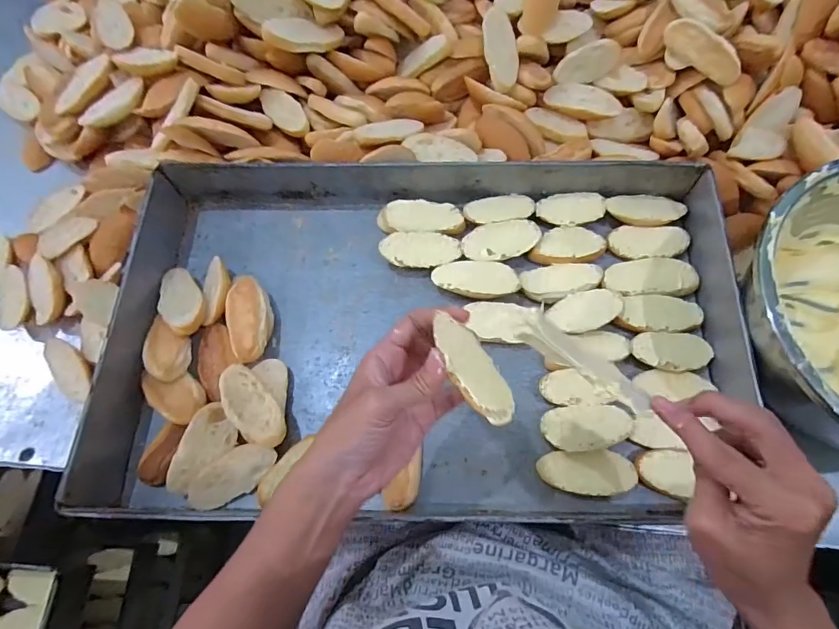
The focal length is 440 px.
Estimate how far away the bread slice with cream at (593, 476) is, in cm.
41.9
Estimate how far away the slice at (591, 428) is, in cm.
43.2
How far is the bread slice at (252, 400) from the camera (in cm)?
42.0
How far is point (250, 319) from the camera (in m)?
0.457
